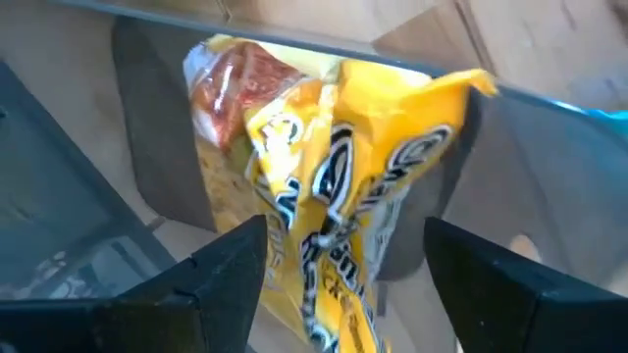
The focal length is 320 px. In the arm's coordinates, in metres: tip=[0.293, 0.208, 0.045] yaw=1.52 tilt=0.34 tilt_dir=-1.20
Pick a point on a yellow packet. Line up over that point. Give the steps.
Yellow packet: pixel (334, 167)
Going straight down, the gripper lands at: (350, 231)
Error right in the image ≈ -0.006 m
Error up in the image ≈ 0.024 m
Image right, in the arm's axes = (cos(yaw), sin(yaw)) = (cos(1.52), sin(1.52)) = (0.051, 0.999)
Image up, in the arm's axes = (-sin(yaw), cos(yaw)) = (-0.999, 0.051)
Move = error right × image right + error up × image up = -0.006 × (0.051, 0.999) + 0.024 × (-0.999, 0.051) = (-0.024, -0.005) m
Goal = tip + move = (0.293, 0.208) + (-0.024, -0.005) = (0.269, 0.203) m
Distance to move = √((-0.024)² + (-0.005)²) = 0.025 m
Lined up already (within 0.02 m)? 0.025 ≥ 0.02, so no
